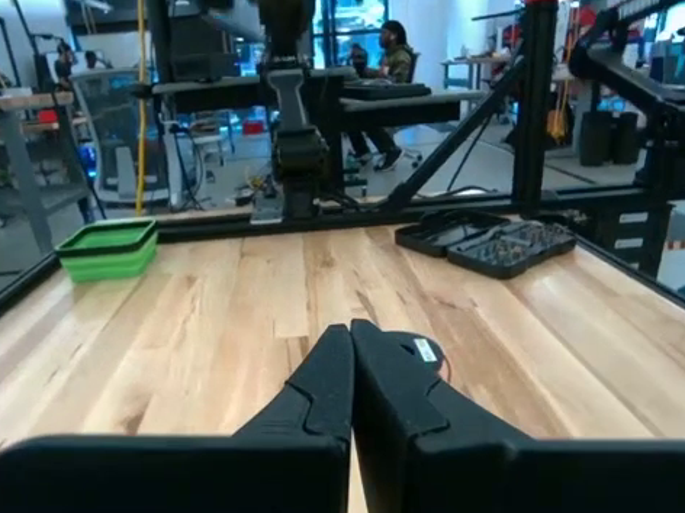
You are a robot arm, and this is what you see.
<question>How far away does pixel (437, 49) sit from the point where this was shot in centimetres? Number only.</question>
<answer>486.6</answer>
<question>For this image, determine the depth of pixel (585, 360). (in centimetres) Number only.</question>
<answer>40.5</answer>
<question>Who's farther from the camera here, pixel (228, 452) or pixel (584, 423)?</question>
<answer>pixel (584, 423)</answer>
